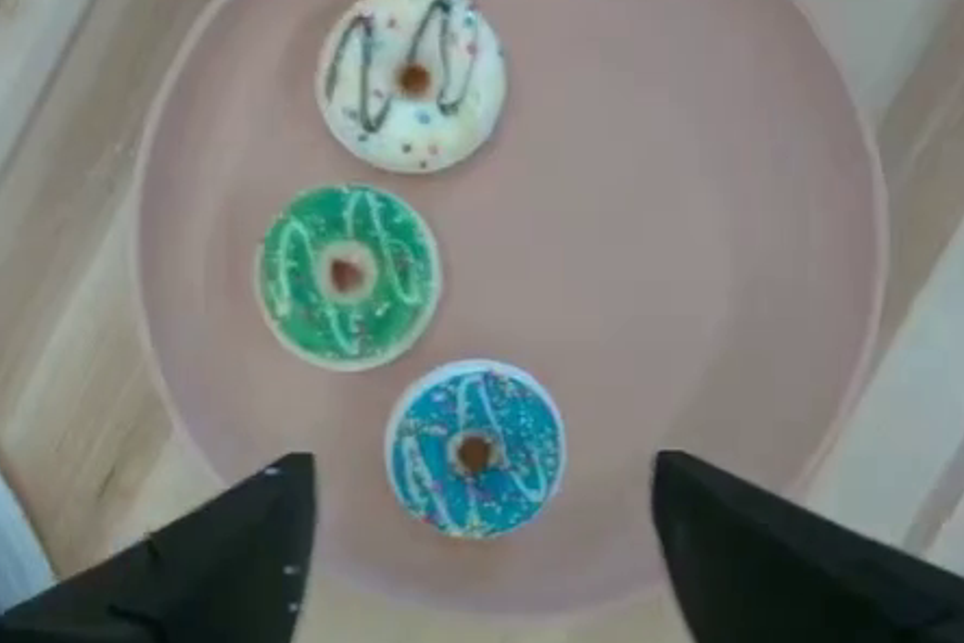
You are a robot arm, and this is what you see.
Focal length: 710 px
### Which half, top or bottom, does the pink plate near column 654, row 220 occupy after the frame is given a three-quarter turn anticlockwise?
bottom

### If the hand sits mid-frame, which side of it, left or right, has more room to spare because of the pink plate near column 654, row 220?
left

